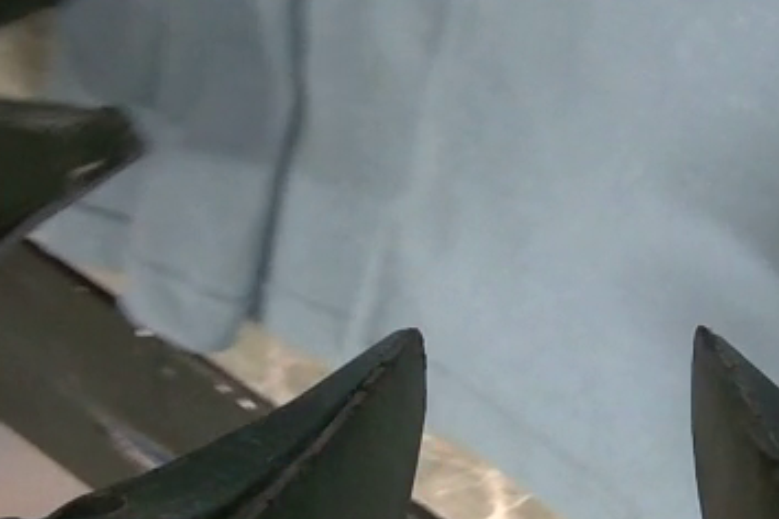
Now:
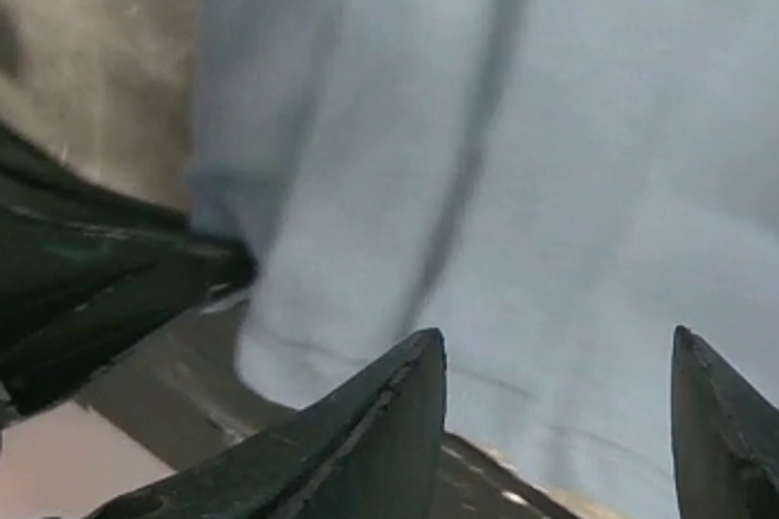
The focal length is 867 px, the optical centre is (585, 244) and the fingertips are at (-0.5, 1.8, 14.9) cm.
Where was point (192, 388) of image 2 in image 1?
[82, 396]
